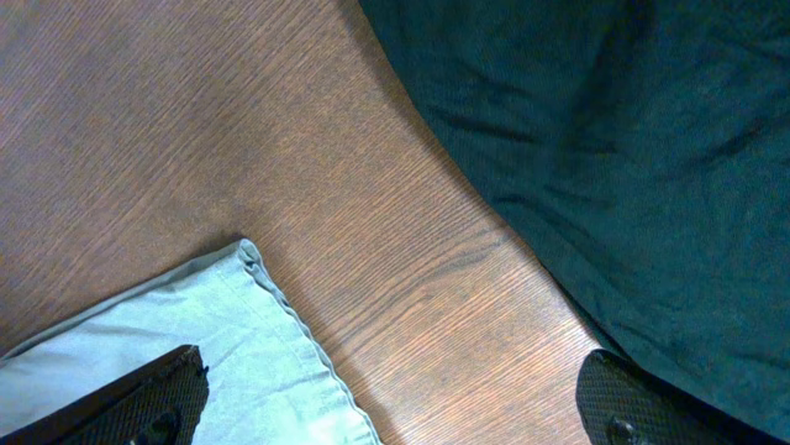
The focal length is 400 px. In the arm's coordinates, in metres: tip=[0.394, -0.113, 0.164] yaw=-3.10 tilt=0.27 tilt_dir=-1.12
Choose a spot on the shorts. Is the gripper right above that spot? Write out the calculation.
Shorts: pixel (162, 328)
Going straight down, the gripper lands at: (421, 226)
Offset right in the picture ≈ -0.196 m
Offset up in the picture ≈ -0.085 m
Picture right, in the arm's axes = (cos(yaw), sin(yaw)) = (cos(-3.10), sin(-3.10)) = (-0.999, -0.042)
Picture up, in the arm's axes = (-sin(yaw), cos(yaw)) = (0.042, -0.999)
Move = offset right * picture right + offset up * picture up = -0.196 * (-0.999, -0.042) + (-0.085) * (0.042, -0.999) = (0.192, 0.093) m
Target = tip + move = (0.394, -0.113) + (0.192, 0.093) = (0.586, -0.020) m
Distance to move = sqrt(0.192^2 + 0.093^2) = 0.213 m
Lined up (within 0.02 m)? 0.213 >= 0.02, so no
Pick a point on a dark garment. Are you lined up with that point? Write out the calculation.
Dark garment: pixel (593, 147)
Going straight down, the gripper lands at: (421, 226)
Offset right in the picture ≈ 0.102 m
Offset up in the picture ≈ 0.052 m
Picture right, in the arm's axes = (cos(yaw), sin(yaw)) = (cos(-3.10), sin(-3.10)) = (-0.999, -0.042)
Picture up, in the arm's axes = (-sin(yaw), cos(yaw)) = (0.042, -0.999)
Move = offset right * picture right + offset up * picture up = 0.102 * (-0.999, -0.042) + 0.052 * (0.042, -0.999) = (-0.100, -0.056) m
Target = tip + move = (0.394, -0.113) + (-0.100, -0.056) = (0.294, -0.169) m
Distance to move = sqrt((-0.100)^2 + (-0.056)^2) = 0.115 m
Lined up (within 0.02 m)? 0.115 >= 0.02, so no
